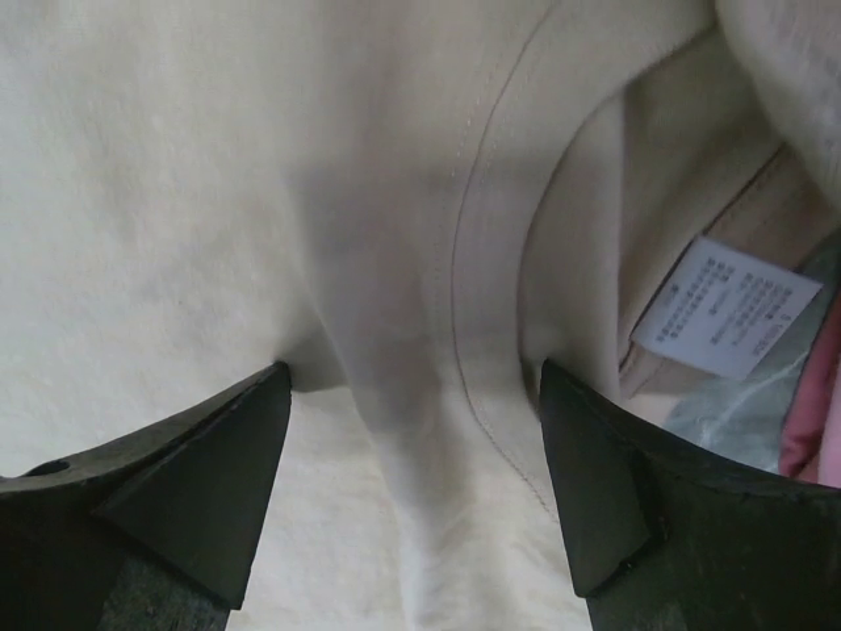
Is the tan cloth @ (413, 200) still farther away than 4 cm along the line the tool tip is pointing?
no
